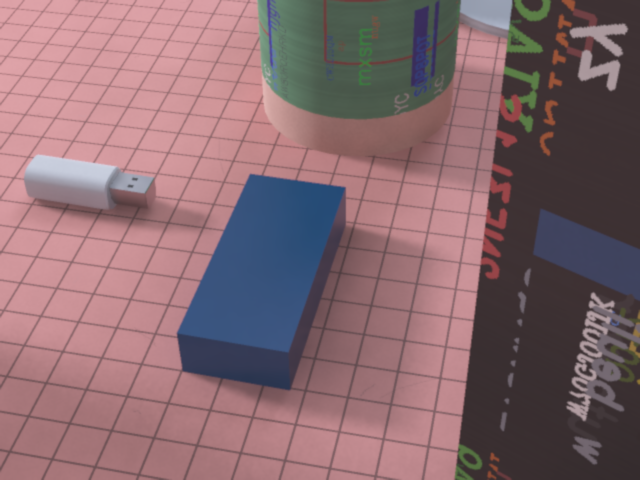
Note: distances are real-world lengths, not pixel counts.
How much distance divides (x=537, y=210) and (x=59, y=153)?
22.5 centimetres

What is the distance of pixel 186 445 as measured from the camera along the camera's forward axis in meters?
0.26

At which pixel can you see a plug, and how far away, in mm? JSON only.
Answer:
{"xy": [87, 184], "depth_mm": 323}

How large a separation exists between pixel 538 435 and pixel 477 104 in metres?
0.19

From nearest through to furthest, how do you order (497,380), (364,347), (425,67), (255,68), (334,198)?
(497,380) < (364,347) < (334,198) < (425,67) < (255,68)

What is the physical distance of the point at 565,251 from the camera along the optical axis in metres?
0.17

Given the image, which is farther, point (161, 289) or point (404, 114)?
point (404, 114)

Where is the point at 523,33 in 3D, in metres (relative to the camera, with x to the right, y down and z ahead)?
(0.029, -0.029, 0.147)

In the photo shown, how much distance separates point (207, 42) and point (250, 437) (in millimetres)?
188

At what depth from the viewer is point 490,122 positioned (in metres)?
0.36

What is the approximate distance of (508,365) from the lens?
0.622 feet

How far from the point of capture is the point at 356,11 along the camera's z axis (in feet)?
1.02

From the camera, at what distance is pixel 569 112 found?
0.493 feet

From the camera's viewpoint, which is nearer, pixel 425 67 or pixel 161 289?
pixel 161 289

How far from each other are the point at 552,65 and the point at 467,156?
0.20 meters

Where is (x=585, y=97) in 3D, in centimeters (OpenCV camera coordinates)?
(3.7, -2.0, 14.7)

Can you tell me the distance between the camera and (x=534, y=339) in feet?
0.60

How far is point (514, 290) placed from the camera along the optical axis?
0.583 feet
